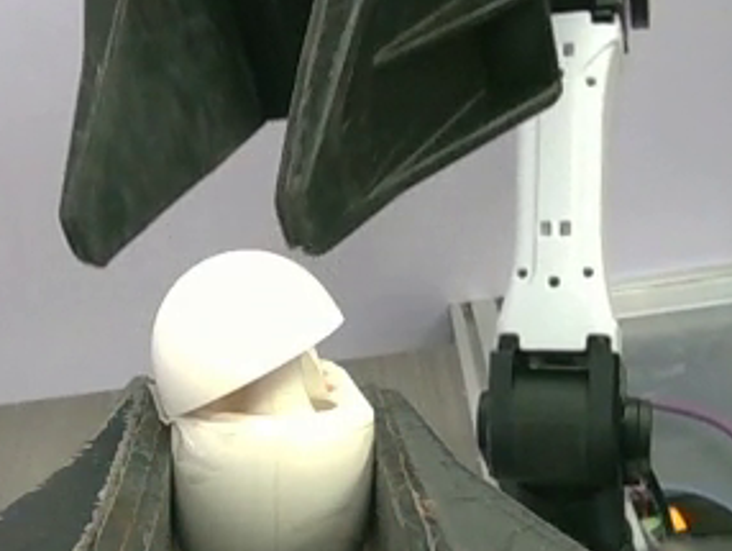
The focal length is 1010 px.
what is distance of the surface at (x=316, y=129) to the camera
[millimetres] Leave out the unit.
168

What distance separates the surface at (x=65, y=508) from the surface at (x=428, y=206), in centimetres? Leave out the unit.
74.6

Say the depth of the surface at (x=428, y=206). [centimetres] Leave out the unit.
82.9

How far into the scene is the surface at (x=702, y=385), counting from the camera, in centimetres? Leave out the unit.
73.5

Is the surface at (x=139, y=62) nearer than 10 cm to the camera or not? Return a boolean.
False

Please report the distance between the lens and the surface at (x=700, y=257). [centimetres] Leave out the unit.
85.5

